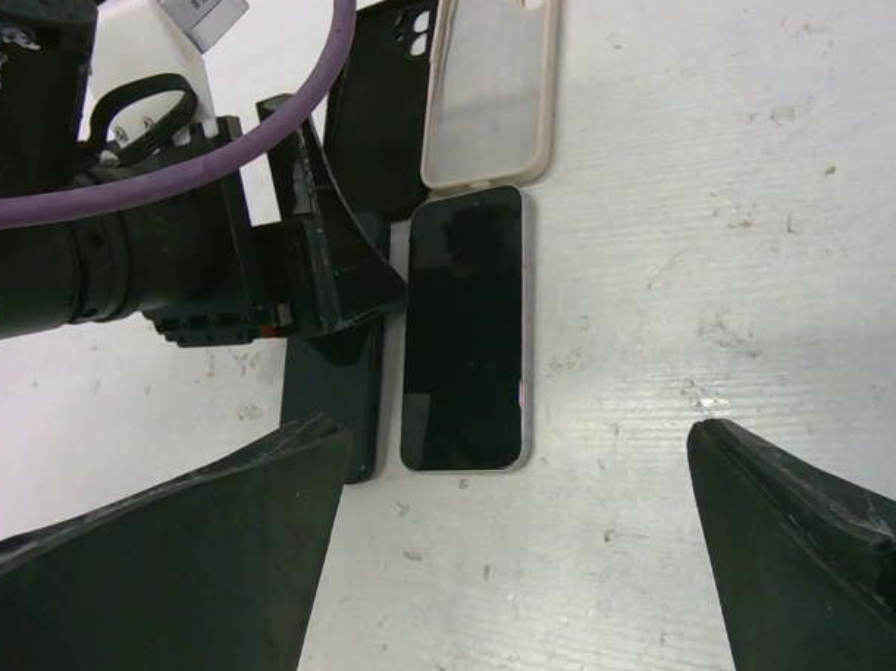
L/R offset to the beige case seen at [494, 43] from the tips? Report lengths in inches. left by 0.6
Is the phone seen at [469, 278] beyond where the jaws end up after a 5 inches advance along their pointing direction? yes
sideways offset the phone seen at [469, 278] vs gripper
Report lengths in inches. left by 1.0
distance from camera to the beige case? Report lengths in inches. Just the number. 14.5
